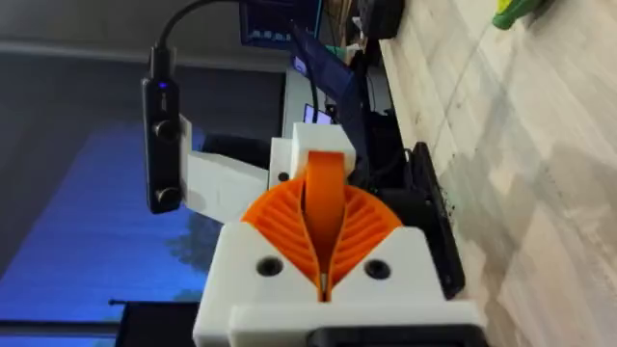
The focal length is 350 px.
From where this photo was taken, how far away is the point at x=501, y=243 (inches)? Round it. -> 12
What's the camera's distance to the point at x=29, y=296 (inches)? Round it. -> 71
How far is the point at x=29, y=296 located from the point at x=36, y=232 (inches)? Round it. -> 13
